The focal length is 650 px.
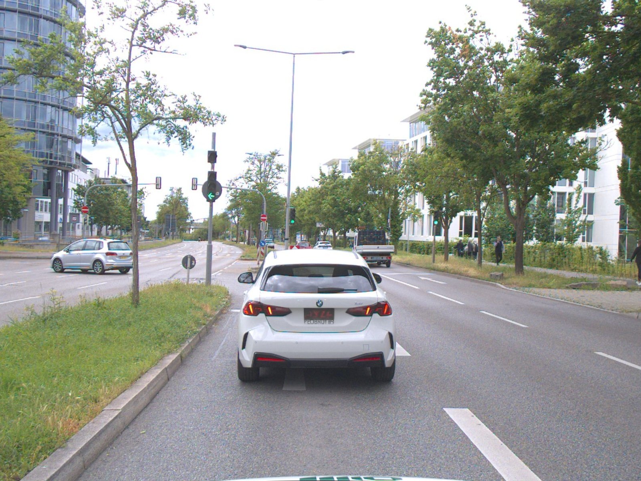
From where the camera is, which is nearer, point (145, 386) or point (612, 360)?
point (145, 386)

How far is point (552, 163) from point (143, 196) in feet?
70.5

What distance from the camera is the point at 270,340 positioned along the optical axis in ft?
21.3

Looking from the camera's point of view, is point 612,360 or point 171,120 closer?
point 612,360

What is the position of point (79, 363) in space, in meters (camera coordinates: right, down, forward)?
(-2.61, 1.27, 7.00)

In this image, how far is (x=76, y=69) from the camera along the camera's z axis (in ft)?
33.9

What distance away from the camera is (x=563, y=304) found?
58.0 ft

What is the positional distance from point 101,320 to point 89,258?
20317 millimetres

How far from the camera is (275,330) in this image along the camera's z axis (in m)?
6.55

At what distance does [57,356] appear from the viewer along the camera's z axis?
24.4ft

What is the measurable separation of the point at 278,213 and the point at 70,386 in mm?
57909

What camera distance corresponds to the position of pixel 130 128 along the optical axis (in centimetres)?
1188

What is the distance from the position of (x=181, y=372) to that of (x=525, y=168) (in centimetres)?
2284

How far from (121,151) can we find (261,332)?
21.9 feet

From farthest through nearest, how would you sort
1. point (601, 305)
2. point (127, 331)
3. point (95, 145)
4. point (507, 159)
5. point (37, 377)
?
point (507, 159), point (601, 305), point (95, 145), point (127, 331), point (37, 377)

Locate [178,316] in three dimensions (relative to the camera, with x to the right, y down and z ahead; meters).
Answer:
(-2.41, 1.22, 10.95)

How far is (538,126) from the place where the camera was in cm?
1626

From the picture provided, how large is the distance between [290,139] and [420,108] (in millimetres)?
7997

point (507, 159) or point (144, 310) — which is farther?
point (507, 159)

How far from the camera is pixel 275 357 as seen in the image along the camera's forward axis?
653 centimetres

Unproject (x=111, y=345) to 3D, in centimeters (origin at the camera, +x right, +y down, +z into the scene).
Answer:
(-267, 128, 825)

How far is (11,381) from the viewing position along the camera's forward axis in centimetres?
576

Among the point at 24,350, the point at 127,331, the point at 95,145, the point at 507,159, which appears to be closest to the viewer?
the point at 24,350
